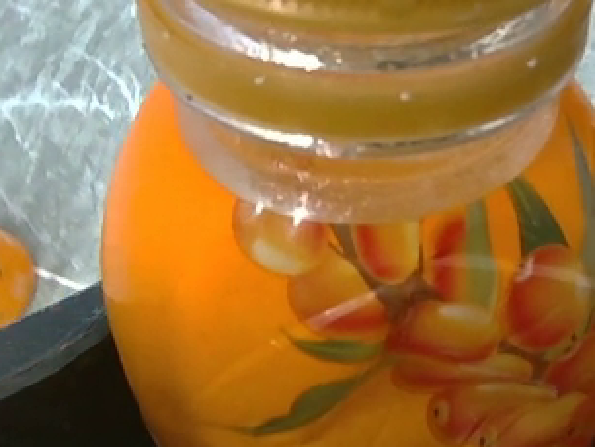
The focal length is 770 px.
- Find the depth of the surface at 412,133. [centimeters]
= 6
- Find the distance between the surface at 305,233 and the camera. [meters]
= 0.06
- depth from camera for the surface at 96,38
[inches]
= 18
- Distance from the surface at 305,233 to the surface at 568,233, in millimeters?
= 25
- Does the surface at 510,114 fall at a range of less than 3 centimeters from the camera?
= No
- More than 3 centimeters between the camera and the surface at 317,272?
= Yes
